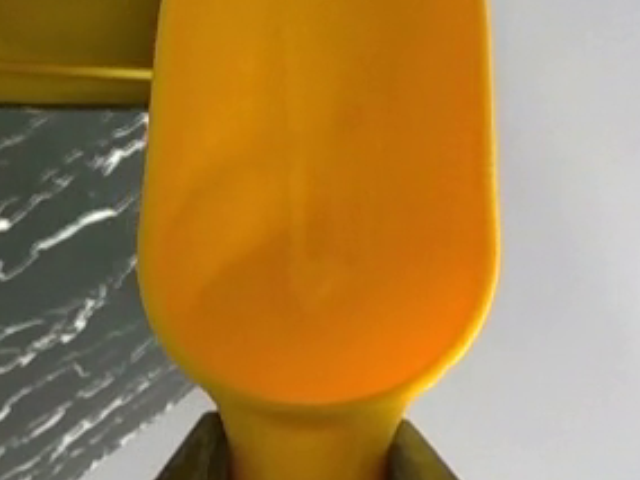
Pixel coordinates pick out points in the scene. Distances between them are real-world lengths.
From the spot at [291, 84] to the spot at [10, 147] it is 21.0 centimeters.
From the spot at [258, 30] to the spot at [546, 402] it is 62.6 centimeters.
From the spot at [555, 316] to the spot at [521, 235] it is 6.8 centimeters.
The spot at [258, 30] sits 12.3 centimeters from the camera.
